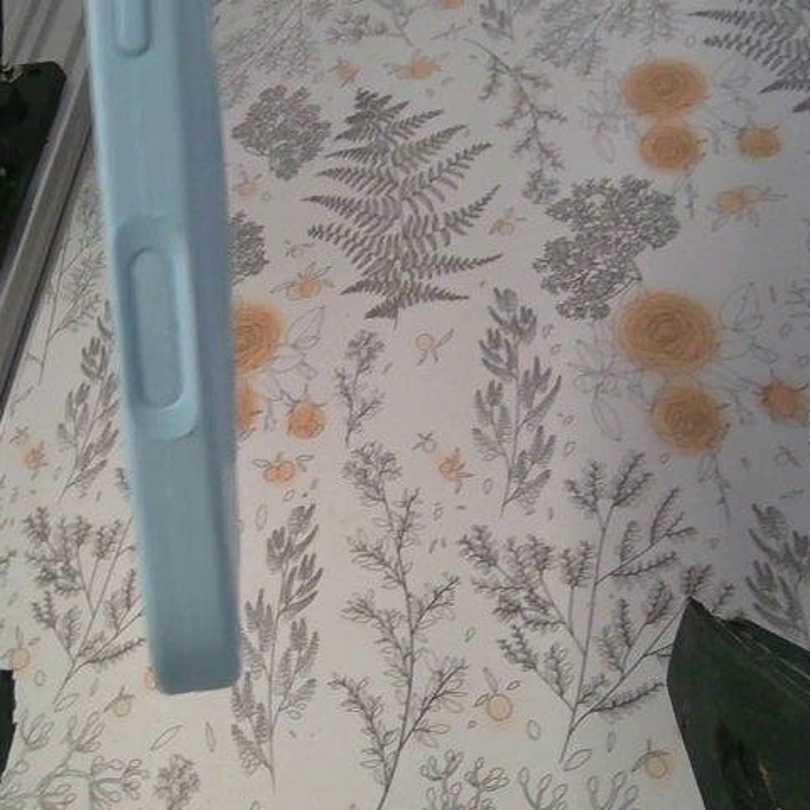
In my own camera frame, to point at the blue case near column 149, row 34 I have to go up.
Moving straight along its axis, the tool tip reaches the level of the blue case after 2.2 cm.
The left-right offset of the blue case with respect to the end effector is 2.4 cm left.
